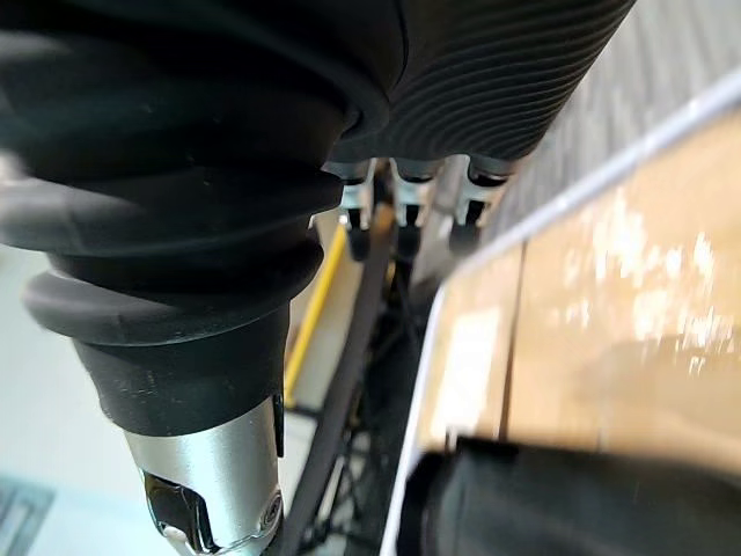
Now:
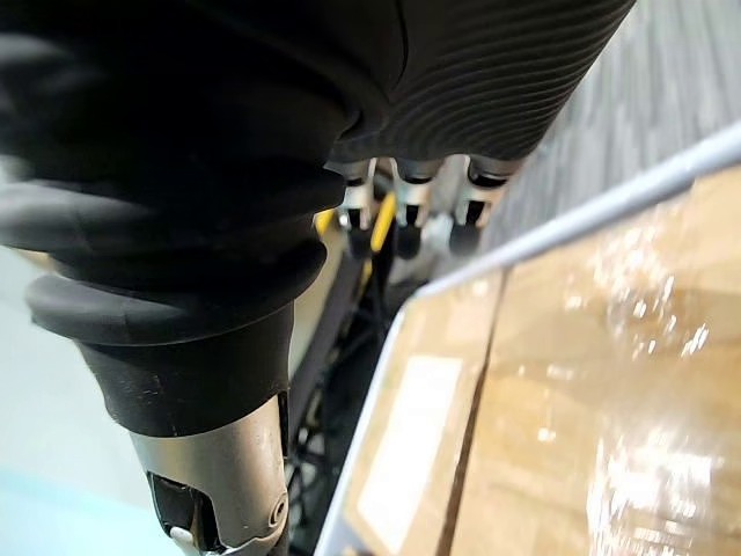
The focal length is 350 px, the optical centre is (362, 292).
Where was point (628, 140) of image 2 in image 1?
[627, 120]
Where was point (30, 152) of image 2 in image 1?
on the gripper
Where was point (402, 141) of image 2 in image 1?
on the gripper
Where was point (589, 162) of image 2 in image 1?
[593, 144]
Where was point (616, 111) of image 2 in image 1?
[613, 94]
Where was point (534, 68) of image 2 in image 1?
on the gripper
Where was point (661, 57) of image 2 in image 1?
[650, 39]
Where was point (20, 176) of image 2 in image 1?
on the gripper
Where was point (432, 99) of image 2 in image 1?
on the gripper
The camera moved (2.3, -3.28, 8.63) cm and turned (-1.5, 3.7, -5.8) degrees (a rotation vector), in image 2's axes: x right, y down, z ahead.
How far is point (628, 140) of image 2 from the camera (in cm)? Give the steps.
In image 1: (627, 120)
Lens distortion: small
With the camera's turn undone = (627, 120) rotated by (1.5, -3.7, 5.8) degrees = (612, 143)
Shift in x = 612 - 628 = -16 px
Pixels from centre = 612 - 362 = 250 px
Depth = (focal length · move right - pixels from centre · move ahead) / shift = (350 · 2.3 - 250 · 8.63) / (-16) = (805 - 2157.5) / (-16) = -1352.5 / (-16) = 84.5 cm
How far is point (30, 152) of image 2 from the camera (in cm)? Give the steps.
In image 1: it moves with the camera, so can't triangulate
Depth ≈ 4.4 cm
